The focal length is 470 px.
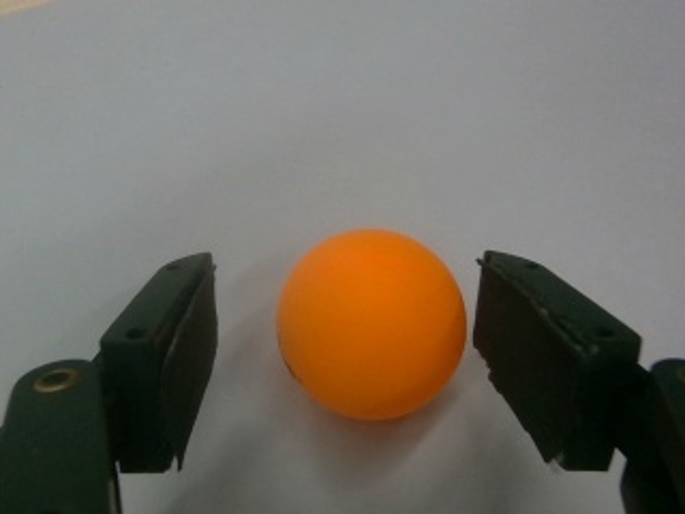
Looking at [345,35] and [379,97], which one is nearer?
[379,97]

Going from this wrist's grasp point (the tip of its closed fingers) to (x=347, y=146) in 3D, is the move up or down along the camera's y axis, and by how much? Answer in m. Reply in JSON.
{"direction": "up", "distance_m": 0.046}

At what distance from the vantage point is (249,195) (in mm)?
145

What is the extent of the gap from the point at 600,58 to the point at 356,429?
0.194 m

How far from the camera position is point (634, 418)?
0.068m

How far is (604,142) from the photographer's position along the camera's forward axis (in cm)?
17.8

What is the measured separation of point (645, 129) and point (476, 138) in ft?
0.222

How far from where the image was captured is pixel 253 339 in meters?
0.118

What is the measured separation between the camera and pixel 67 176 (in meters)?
0.141

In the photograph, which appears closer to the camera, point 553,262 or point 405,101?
point 553,262

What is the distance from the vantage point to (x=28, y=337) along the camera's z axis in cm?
11.1

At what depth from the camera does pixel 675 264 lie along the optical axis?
148 mm

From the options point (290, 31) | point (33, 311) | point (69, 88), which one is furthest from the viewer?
point (290, 31)

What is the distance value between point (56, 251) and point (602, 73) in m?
0.218

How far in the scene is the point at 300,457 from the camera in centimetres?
10.4

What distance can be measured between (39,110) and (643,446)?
19.0 centimetres

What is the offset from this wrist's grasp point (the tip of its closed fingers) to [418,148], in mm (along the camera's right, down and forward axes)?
(27, -45, 51)

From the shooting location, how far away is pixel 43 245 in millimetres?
126

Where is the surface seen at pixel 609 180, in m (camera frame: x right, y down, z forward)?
(0.091, -0.026, 0.166)

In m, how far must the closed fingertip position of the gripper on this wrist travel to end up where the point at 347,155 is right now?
0.062

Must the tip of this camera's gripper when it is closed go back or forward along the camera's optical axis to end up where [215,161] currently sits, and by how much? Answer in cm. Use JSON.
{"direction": "forward", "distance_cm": 3.7}

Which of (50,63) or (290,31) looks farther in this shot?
(290,31)

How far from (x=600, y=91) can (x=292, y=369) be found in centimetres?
17.7

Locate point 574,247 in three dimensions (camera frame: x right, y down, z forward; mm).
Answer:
(70, -3, 148)

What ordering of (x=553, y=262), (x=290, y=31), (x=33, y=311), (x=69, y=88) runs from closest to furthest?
(x=33, y=311), (x=553, y=262), (x=69, y=88), (x=290, y=31)

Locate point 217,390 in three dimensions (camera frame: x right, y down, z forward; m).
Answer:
(-0.030, 0.032, 0.110)

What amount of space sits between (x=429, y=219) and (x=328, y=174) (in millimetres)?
36
